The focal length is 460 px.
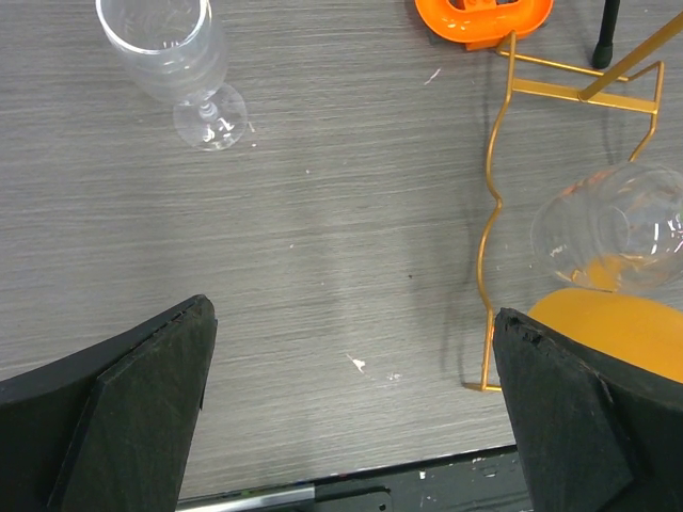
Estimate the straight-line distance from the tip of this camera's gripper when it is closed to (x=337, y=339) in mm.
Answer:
293

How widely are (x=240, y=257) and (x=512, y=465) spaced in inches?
13.06

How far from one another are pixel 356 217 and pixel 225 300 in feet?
0.47

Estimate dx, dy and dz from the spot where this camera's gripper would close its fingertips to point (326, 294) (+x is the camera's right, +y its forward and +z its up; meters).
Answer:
(-0.019, 0.288, -0.018)

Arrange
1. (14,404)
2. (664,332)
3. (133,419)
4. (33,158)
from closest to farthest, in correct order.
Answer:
(14,404) → (133,419) → (664,332) → (33,158)

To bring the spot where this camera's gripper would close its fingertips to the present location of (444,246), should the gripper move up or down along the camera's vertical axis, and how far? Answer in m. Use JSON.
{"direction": "up", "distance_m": 0.028}

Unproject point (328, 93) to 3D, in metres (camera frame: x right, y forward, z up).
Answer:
(-0.012, 0.449, 0.158)

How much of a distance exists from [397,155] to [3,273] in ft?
1.22

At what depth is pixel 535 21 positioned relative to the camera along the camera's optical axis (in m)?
0.44

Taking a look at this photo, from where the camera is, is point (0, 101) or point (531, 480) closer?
point (531, 480)

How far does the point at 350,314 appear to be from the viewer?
0.44 metres

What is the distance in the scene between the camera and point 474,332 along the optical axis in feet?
1.47

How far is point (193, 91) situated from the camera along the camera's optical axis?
0.998ft

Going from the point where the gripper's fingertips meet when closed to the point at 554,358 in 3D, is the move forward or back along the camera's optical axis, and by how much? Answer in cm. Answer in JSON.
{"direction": "back", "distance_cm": 5.0}

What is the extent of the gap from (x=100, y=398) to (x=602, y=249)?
0.22m

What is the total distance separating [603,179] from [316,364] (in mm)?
295

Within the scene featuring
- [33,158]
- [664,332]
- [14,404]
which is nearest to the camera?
[14,404]

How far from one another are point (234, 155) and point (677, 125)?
18.43 inches

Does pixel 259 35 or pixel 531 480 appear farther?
pixel 259 35

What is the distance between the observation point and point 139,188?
1.409ft

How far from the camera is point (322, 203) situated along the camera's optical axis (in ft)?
1.45

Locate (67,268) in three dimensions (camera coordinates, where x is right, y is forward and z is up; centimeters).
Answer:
(-24.3, 42.0, -1.1)

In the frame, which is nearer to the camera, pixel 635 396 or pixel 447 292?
pixel 635 396

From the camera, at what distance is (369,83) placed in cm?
45.2

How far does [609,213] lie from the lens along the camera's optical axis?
0.21 metres

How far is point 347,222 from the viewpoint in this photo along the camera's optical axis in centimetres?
44.3

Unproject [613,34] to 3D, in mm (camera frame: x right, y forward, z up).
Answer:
(270, 441, 220)
